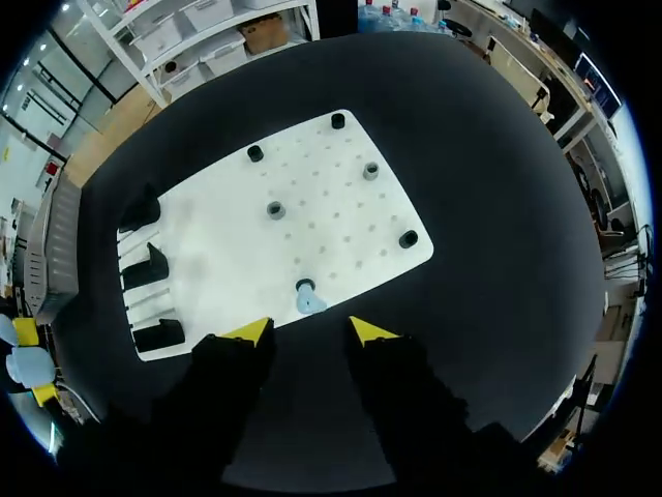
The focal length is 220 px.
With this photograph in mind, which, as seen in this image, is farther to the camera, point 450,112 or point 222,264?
point 450,112

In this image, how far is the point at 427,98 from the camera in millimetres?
194

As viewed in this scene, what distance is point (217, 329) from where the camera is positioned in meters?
0.151

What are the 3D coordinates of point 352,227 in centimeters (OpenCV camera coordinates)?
(2.5, -1.1, 16.1)

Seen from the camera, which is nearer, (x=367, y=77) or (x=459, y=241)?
(x=459, y=241)

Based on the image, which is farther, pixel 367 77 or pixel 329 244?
pixel 367 77

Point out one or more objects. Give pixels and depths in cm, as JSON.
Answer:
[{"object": "earbud", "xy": [307, 301], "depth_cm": 12.1}, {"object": "board", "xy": [310, 186], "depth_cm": 17.1}]

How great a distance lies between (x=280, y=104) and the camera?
0.669 feet

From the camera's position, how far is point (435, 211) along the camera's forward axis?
0.536ft

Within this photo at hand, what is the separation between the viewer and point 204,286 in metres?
0.160

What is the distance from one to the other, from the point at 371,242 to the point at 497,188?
0.154 meters

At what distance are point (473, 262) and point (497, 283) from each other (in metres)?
0.035

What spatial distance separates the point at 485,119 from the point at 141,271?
413mm

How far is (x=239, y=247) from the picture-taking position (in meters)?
0.164

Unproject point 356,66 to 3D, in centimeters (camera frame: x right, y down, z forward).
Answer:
(5.0, -22.7, 21.3)

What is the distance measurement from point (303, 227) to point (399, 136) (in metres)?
0.129

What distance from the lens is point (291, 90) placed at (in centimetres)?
20.8

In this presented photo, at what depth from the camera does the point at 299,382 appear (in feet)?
0.467
